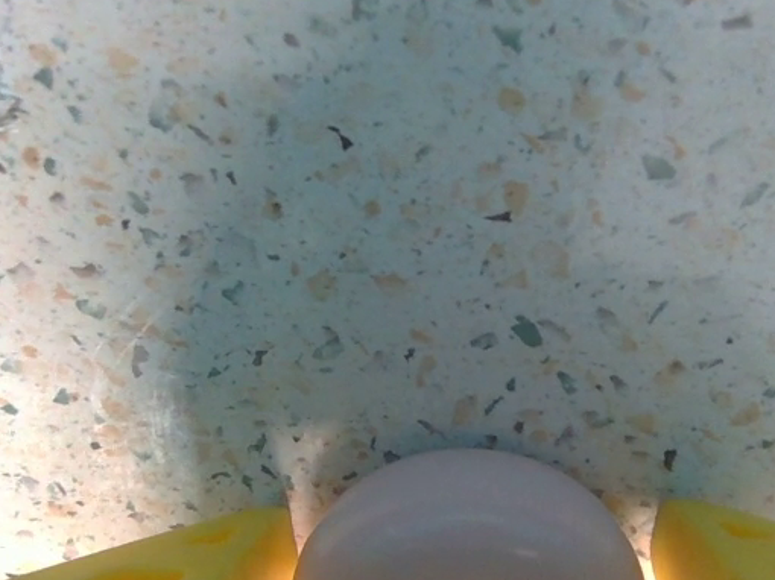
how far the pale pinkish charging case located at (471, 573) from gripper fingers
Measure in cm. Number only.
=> 1.7
